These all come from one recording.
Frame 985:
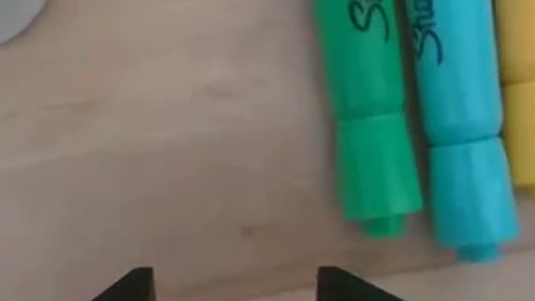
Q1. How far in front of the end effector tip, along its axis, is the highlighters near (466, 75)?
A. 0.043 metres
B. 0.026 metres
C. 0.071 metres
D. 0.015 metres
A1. B.

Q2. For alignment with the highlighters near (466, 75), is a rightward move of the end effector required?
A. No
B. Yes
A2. B.

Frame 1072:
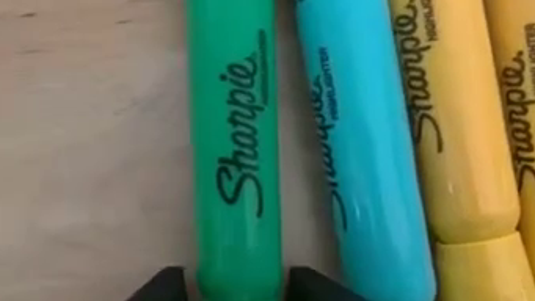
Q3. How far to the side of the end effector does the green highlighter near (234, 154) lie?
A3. 0.003 metres left

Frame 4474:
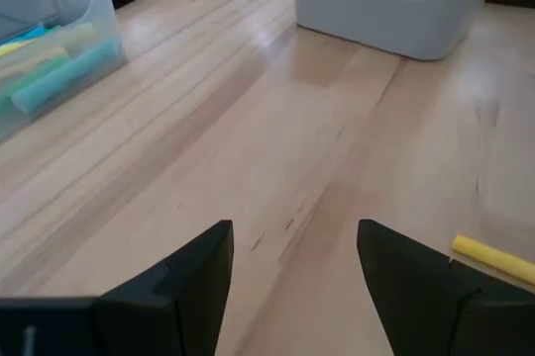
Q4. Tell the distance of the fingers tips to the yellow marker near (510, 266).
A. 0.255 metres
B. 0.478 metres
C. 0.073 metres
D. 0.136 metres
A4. D.

